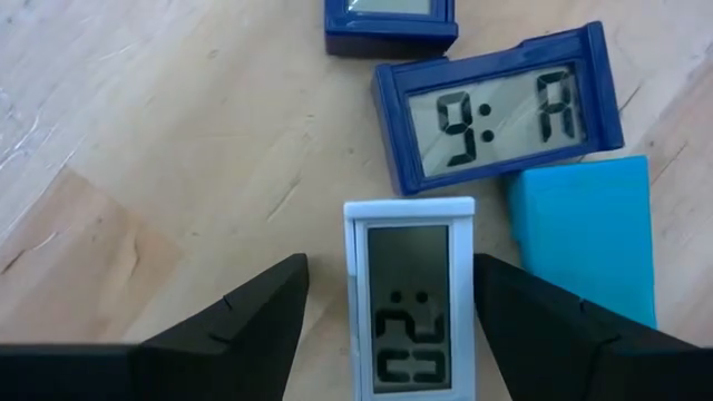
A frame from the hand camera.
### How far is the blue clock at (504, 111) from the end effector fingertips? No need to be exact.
5 centimetres

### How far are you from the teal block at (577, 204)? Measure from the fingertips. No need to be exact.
5 centimetres

